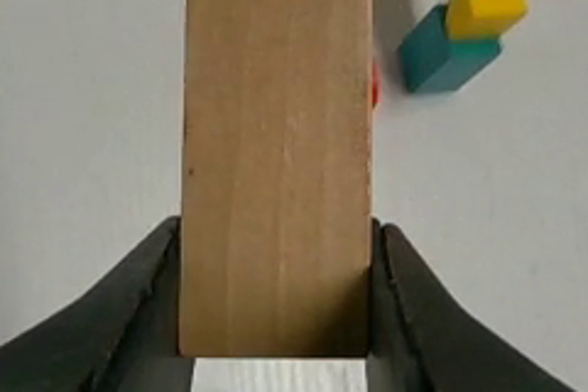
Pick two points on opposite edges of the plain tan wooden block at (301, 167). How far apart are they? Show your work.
True size ≈ 2.5 cm
Opposite edges: (184, 166), (368, 169)
Apparent size = √((368 - 184)² + (169 - 166)²) = 184 px
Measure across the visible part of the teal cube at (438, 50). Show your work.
True size ≈ 3.2 cm
Opposite edges: (415, 27), (467, 79)
Apparent size = √((467 - 415)² + (79 - 27)²) = 74 px
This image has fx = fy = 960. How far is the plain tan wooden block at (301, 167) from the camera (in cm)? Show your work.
Distance = focal length · true size / apparent size = 960 · 2.5 / 184 = 13.0 cm
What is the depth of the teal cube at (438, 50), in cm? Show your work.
Distance = focal length · true size / apparent size = 960 · 3.2 / 74 = 41.5 cm
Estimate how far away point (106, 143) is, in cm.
39.8
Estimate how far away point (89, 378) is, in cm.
8.5
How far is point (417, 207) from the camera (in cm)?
42.7
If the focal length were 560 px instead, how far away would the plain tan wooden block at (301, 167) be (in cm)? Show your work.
Distance = focal length · true size / apparent size = 560 · 2.5 / 184 = 7.6 cm
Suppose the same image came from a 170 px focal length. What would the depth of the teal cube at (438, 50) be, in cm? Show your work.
Distance = focal length · true size / apparent size = 170 · 3.2 / 74 = 7.4 cm
